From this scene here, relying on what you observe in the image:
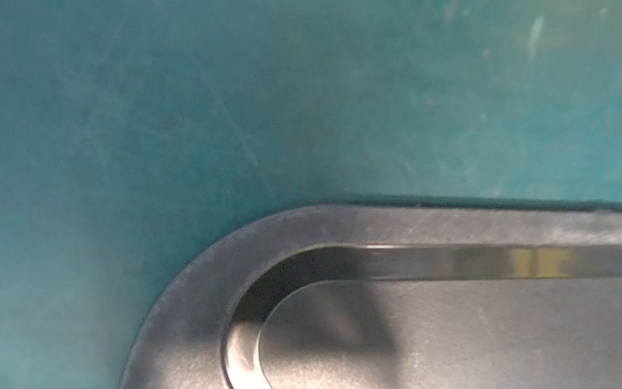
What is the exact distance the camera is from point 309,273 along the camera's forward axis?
87mm

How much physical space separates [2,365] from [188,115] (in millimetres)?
78

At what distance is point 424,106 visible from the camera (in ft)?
0.277

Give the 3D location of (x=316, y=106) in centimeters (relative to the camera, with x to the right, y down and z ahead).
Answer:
(0.1, -1.9, 8.0)

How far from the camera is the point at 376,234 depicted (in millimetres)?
88

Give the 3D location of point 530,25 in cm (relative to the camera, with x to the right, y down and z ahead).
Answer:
(5.3, -3.7, 8.5)

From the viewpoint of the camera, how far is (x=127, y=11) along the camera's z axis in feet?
0.233

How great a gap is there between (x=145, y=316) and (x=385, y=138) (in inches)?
2.98

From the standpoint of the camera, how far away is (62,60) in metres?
0.071

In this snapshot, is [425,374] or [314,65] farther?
[425,374]

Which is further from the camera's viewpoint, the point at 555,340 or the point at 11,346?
the point at 555,340

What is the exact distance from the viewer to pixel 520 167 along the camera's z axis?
3.62 inches

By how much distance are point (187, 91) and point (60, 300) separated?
5.8cm

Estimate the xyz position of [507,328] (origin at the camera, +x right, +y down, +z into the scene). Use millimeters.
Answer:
(63, 41, 102)

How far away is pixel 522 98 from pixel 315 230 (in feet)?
0.203

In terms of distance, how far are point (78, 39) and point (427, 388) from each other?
12.8 centimetres

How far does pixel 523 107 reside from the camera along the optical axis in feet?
0.292

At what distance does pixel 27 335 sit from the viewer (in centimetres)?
7.8

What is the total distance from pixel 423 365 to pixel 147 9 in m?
0.114

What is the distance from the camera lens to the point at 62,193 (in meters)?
0.074

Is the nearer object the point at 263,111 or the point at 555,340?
the point at 263,111
